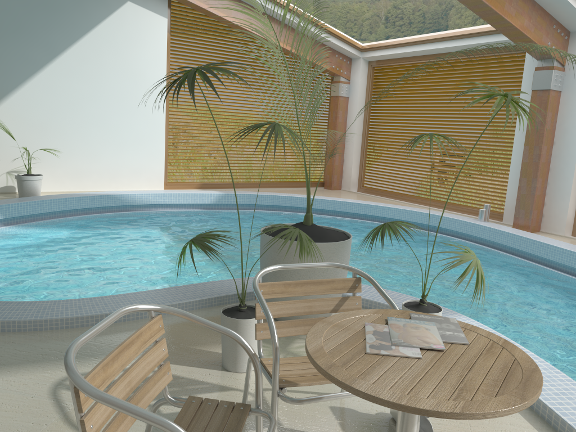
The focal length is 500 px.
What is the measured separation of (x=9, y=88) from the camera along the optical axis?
26.8 ft

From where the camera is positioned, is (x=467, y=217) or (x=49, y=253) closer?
(x=49, y=253)

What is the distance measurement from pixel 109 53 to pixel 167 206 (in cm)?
293

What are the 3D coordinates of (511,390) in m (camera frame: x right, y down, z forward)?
(0.60, 0.47, 1.33)

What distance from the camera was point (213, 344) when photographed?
124 inches

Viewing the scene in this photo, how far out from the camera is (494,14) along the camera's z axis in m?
6.55

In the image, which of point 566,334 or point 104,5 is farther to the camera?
point 104,5

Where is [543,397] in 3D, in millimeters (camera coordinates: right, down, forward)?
(1326, 943, 2593)

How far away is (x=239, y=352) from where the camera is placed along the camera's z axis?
2781 mm

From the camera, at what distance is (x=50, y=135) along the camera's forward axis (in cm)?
863

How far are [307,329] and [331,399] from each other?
448 millimetres

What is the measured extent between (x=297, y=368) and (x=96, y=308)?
185cm

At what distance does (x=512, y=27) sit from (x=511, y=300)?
383cm

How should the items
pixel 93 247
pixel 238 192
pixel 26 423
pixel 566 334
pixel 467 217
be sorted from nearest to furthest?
pixel 26 423
pixel 566 334
pixel 93 247
pixel 467 217
pixel 238 192

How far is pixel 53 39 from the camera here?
8.40 meters

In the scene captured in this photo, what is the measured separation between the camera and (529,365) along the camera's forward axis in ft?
4.88

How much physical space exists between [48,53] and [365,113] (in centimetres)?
664

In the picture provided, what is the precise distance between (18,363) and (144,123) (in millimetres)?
7300

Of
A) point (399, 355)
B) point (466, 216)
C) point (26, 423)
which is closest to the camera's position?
point (399, 355)

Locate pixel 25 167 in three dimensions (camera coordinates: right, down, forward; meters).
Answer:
(-4.27, -0.79, 8.12)

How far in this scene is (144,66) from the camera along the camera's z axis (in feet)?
30.5

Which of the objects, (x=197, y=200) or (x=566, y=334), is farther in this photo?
(x=197, y=200)

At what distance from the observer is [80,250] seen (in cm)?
612
